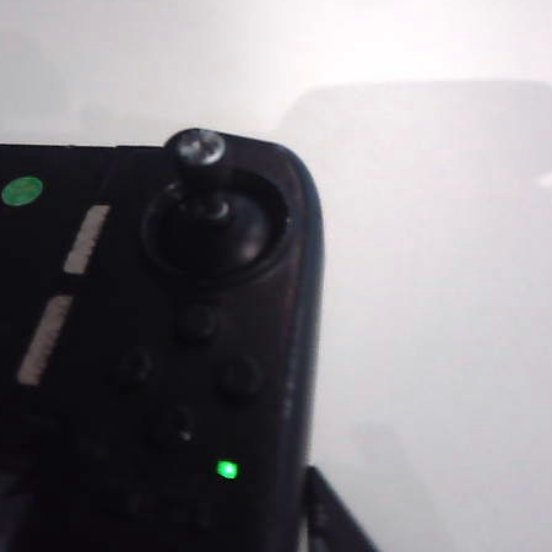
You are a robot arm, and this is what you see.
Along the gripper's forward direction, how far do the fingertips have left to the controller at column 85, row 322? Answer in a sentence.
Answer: In the gripper's forward direction, the gap from the tips to the controller at column 85, row 322 measures 1.8 cm.
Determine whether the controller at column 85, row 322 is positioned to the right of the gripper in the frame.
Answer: No
